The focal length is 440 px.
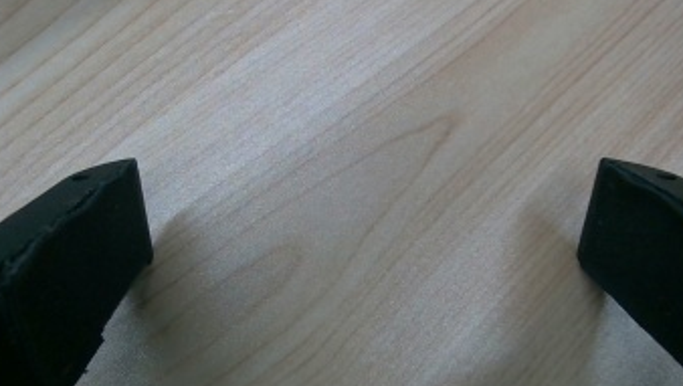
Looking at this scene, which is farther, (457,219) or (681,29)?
(681,29)

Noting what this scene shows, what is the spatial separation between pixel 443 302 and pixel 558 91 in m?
0.06

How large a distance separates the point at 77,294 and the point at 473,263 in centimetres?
7.6

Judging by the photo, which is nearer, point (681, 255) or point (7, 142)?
point (681, 255)

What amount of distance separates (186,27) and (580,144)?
10.8 cm

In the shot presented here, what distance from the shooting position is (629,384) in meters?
0.09

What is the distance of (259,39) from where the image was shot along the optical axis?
0.12 meters

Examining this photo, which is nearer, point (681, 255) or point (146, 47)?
point (681, 255)

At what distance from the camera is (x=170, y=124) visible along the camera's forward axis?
0.355 ft

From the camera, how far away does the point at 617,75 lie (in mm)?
117

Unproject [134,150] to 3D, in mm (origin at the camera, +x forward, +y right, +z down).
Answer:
(105, -50, -10)

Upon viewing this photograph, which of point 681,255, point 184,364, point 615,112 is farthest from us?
point 615,112

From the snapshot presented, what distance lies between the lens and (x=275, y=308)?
0.09m

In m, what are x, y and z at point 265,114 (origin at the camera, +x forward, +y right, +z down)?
(0.110, -0.019, -0.020)

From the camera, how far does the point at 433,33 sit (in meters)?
0.12

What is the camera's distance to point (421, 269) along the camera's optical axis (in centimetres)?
9.7

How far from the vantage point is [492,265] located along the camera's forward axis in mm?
98

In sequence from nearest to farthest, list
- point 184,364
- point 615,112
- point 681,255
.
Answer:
1. point 681,255
2. point 184,364
3. point 615,112

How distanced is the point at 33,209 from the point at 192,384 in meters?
0.04

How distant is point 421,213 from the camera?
0.10m

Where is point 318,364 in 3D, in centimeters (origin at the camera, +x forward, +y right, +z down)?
(8.9, -0.5, 3.5)

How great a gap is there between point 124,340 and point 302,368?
0.04 m

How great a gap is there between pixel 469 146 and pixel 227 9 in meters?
0.08
